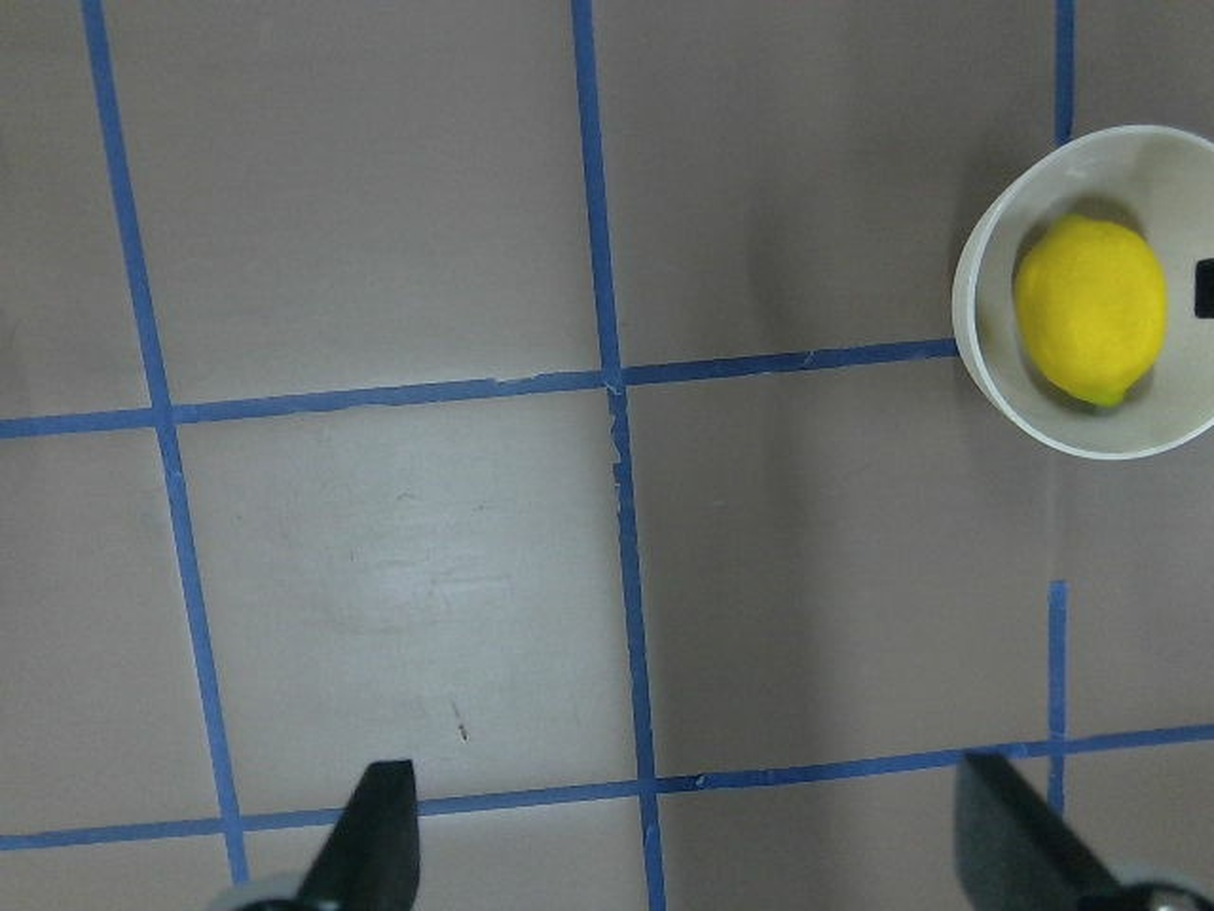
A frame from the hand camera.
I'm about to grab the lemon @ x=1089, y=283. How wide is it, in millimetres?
79 mm
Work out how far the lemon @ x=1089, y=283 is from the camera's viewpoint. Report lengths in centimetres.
41.5 cm
